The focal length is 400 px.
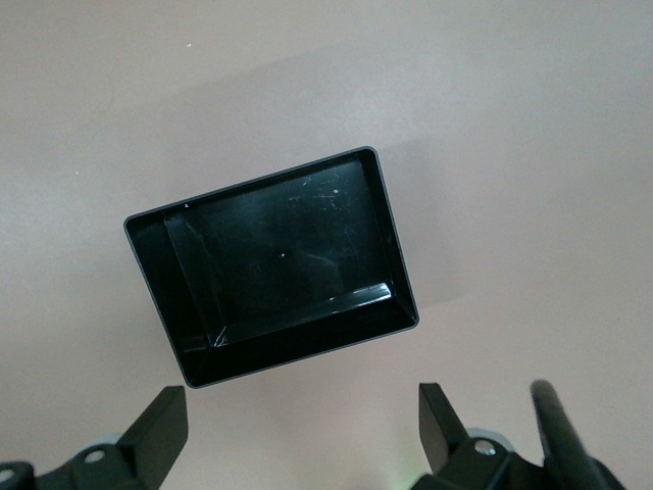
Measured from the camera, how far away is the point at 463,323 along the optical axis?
2.006ft

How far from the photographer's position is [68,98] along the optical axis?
1.746ft

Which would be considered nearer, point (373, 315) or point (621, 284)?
point (373, 315)

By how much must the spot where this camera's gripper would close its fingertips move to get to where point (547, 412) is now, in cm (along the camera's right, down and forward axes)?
(8.1, -0.6, -3.8)

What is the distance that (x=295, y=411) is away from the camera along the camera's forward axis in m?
0.639

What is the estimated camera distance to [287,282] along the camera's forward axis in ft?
1.864

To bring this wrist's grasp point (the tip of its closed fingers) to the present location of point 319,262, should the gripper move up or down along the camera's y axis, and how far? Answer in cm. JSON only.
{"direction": "up", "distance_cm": 3.7}

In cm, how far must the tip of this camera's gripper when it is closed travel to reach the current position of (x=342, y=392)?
50.3

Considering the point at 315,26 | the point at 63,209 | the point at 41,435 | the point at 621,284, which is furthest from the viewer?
the point at 41,435

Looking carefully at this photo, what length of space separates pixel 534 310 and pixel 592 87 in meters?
0.330

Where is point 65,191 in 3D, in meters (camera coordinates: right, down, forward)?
(-0.376, -0.079, 0.559)

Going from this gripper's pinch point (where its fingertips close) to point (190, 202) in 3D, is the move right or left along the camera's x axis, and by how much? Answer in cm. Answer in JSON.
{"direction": "left", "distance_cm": 16.4}

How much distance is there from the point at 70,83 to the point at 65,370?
431 mm

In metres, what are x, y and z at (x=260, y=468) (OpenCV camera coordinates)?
(-0.115, 0.373, 0.660)

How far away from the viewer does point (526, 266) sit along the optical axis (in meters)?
0.594

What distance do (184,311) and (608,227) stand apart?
2.042 ft

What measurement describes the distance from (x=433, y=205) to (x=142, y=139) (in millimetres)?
421

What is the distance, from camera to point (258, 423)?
643 mm

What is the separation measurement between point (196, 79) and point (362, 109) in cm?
22.9

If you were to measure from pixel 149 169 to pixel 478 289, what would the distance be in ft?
1.683

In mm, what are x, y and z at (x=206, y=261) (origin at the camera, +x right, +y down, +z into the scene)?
(-172, 21, 555)

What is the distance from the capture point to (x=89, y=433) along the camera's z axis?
642 millimetres

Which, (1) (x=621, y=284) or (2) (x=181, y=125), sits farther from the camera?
(1) (x=621, y=284)

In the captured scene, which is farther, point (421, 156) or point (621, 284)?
point (621, 284)

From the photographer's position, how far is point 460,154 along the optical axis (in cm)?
55.7

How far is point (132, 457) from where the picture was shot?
11.1cm

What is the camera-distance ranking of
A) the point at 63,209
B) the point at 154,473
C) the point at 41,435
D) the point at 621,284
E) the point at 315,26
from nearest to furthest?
1. the point at 154,473
2. the point at 315,26
3. the point at 63,209
4. the point at 621,284
5. the point at 41,435
